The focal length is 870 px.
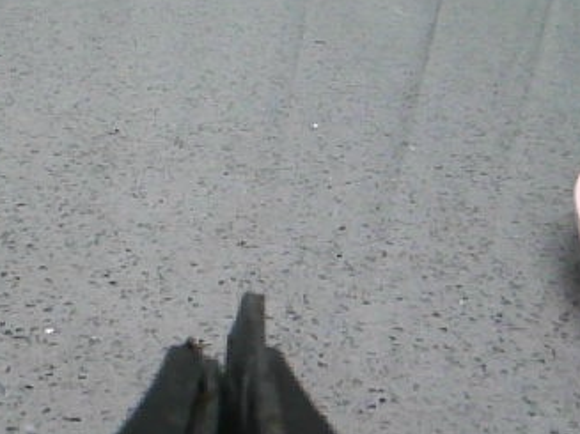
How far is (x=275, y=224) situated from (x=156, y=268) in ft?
0.177

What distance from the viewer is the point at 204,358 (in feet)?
0.381

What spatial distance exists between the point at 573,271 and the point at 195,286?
0.437ft

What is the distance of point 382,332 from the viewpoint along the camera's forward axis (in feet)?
0.852

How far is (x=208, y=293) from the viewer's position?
26.4 cm

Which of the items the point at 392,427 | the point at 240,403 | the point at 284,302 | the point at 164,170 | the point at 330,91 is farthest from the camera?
the point at 330,91

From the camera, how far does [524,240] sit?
325mm

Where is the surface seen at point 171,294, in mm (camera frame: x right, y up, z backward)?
(-36, -24, -260)

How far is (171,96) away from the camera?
404 millimetres

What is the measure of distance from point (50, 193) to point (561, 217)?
0.639 feet

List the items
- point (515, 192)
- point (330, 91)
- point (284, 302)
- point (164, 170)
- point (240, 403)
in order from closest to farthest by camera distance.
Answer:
point (240, 403)
point (284, 302)
point (164, 170)
point (515, 192)
point (330, 91)

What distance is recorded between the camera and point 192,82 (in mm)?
425

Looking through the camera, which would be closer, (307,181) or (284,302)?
(284,302)

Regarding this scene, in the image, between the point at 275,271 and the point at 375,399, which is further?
the point at 275,271

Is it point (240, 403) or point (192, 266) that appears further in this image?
point (192, 266)

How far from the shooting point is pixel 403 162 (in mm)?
375

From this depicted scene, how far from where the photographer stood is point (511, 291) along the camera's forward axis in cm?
29.1

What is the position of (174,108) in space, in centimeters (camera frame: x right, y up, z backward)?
(-5.2, 4.9, -39.1)

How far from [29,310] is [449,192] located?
0.591 ft

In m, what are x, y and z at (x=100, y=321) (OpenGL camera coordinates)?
(-0.054, -0.030, -0.243)

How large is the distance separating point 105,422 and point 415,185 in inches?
7.29

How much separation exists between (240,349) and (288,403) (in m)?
0.019

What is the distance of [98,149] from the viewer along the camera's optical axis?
343mm
